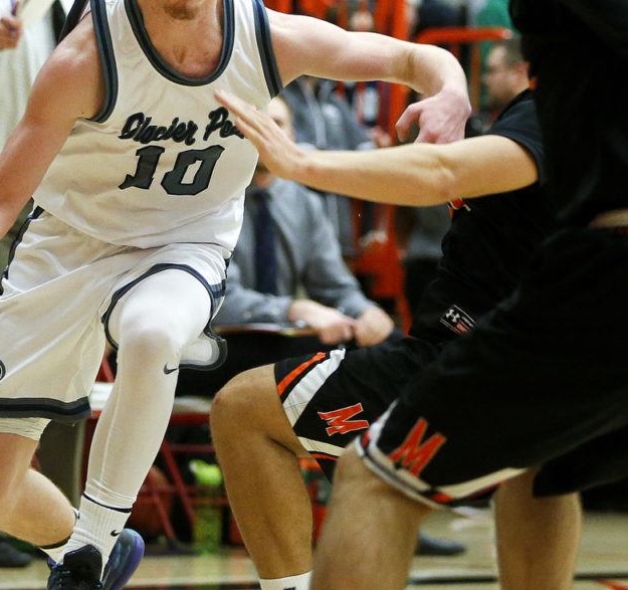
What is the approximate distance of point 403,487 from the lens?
588 cm

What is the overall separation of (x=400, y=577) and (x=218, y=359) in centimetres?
356

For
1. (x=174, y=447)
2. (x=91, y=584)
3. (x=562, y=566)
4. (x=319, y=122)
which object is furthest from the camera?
(x=319, y=122)

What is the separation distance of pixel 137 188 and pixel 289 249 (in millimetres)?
7754

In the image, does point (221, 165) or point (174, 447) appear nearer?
point (221, 165)

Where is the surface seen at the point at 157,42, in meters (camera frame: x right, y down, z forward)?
(-0.40, -0.65, 8.56)

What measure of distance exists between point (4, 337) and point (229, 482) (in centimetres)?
83

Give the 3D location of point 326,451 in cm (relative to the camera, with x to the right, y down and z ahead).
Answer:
(3, 39, 839)

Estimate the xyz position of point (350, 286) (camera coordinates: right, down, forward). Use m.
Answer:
(0.18, -0.04, 16.82)

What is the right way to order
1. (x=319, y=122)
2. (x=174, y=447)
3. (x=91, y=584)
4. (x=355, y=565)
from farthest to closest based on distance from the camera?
(x=319, y=122) → (x=174, y=447) → (x=91, y=584) → (x=355, y=565)

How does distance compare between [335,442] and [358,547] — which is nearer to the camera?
[358,547]

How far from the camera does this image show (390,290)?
20377 millimetres

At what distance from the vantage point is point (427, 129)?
24.0ft

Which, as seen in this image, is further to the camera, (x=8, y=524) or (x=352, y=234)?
(x=352, y=234)

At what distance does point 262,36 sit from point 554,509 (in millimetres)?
2282

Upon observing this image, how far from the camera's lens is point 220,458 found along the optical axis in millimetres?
8525

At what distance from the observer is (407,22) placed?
21393 mm

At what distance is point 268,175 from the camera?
53.8 ft

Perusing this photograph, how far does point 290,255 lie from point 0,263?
3079 mm

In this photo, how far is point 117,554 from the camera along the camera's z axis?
883 cm

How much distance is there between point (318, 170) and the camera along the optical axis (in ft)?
18.8

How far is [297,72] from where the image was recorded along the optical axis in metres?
8.92

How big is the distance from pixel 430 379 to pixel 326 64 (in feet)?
10.2
